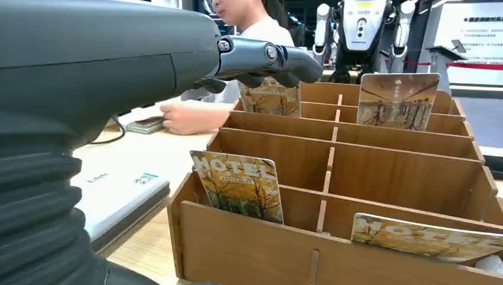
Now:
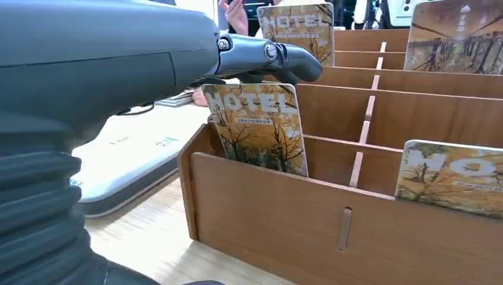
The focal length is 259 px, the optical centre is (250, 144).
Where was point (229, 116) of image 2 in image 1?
[214, 174]
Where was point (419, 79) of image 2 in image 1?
[368, 132]
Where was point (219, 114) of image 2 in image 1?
[205, 172]
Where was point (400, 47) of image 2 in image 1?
[353, 100]
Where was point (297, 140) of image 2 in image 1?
[275, 196]
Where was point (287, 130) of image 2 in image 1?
[267, 189]
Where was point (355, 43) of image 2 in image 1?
[318, 94]
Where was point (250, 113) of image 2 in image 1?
[234, 174]
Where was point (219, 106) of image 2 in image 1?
[206, 166]
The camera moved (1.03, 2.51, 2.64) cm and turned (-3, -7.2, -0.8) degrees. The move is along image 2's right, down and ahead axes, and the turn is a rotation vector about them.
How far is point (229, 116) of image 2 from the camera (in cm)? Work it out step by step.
In image 1: (214, 174)
Lens distortion: small
Without the rotation = (214, 174) rotated by (3, 7.2, 0.8) degrees = (247, 160)
Parallax in y = 160 - 116 = 44 px
Pixels from centre = 160 - 144 = 16 px
Depth = (focal length · move down - pixels from centre · move ahead) / parallax = (259 · 2.51 - 16 · 2.64) / 44 = (650.09 - 42.24) / 44 = 607.85 / 44 = 13.8 cm
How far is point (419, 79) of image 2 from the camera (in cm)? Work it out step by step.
In image 1: (368, 132)
Lens distortion: small
Without the rotation = (368, 132) rotated by (3, 7.2, 0.8) degrees = (411, 119)
Parallax in y = 119 - 79 = 40 px
Pixels from centre = 119 - 144 = -25 px
Depth = (focal length · move down - pixels from centre · move ahead) / parallax = (259 · 2.51 - (-25) · 2.64) / 40 = (650.09 - (-66)) / 40 = 716.09 / 40 = 17.9 cm
